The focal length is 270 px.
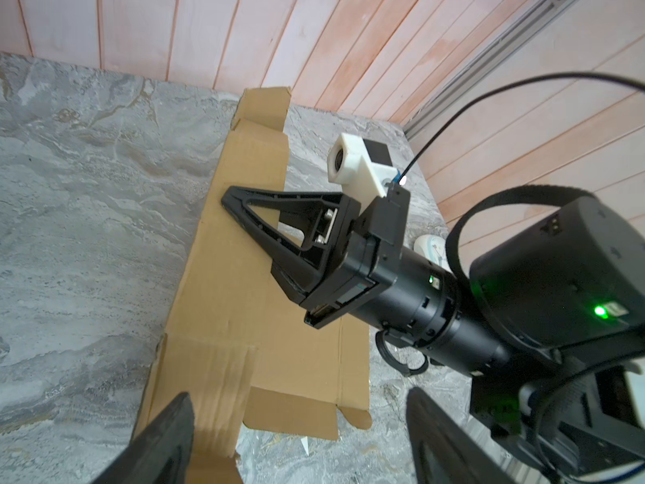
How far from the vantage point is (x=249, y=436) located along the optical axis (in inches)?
10.96

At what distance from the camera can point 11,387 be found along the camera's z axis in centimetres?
18.9

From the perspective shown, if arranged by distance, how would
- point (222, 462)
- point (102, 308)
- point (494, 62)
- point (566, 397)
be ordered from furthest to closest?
point (494, 62), point (102, 308), point (566, 397), point (222, 462)

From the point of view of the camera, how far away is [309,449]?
31.1 centimetres

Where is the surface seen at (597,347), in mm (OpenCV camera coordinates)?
(134, 48, 144)

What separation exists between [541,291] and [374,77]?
552 mm

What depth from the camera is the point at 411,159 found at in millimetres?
729

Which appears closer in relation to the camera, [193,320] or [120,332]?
[193,320]

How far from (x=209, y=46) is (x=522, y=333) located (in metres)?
0.453

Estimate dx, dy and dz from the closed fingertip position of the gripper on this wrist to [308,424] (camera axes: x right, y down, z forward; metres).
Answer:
(-0.008, 0.145, 0.219)

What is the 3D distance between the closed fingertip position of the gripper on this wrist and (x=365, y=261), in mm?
70

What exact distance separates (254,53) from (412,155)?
1.554ft

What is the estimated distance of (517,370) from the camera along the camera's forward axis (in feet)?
0.589

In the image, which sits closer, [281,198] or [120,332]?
[281,198]

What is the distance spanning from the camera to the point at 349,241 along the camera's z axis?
14.0 centimetres

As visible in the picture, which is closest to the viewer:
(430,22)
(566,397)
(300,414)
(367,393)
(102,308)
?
(566,397)

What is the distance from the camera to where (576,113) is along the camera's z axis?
577 millimetres

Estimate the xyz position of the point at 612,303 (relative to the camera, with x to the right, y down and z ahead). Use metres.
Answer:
(0.114, 0.023, 0.118)

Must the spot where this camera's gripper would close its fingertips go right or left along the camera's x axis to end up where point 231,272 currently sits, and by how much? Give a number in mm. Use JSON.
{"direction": "left", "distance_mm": 44}

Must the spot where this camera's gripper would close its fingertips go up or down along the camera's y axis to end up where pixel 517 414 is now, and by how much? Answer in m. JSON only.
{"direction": "down", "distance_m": 0.043}

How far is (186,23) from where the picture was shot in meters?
0.334

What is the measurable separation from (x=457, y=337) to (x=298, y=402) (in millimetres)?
216

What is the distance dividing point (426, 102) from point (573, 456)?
2.394 ft

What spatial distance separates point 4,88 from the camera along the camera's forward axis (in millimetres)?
254

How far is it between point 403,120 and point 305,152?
15.63 inches

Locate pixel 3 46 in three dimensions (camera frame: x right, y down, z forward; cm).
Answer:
(-34.3, -19.7, 26.8)

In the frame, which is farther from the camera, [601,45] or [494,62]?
[494,62]
